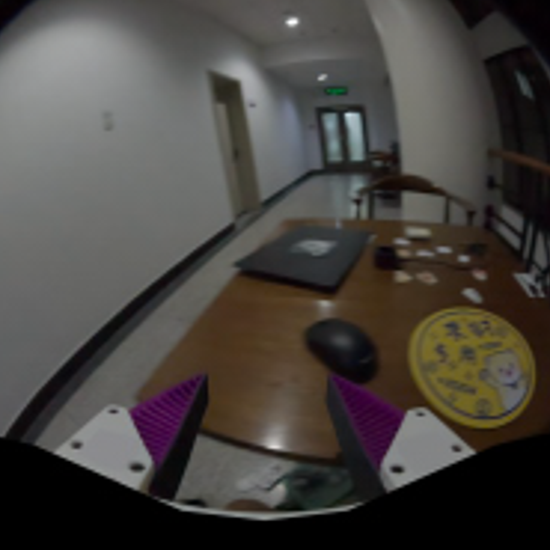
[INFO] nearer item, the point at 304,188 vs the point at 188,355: the point at 188,355
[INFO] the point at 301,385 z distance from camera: 0.30m
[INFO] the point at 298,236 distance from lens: 0.74m
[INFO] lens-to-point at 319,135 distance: 6.07m
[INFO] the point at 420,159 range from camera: 1.63m
